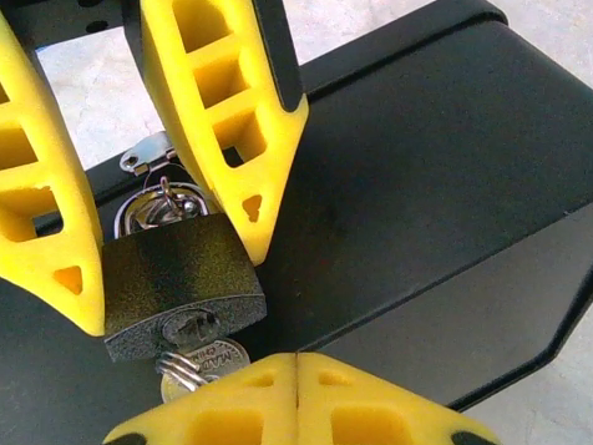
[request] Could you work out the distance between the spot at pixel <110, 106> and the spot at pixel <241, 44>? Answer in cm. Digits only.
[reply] 42.8
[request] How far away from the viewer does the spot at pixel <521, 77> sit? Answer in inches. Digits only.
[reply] 5.5
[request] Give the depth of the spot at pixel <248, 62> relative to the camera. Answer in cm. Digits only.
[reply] 9.6
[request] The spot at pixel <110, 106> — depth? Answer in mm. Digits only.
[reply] 477
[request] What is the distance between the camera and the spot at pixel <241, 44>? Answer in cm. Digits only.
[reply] 9.4
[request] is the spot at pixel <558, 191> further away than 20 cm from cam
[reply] nope
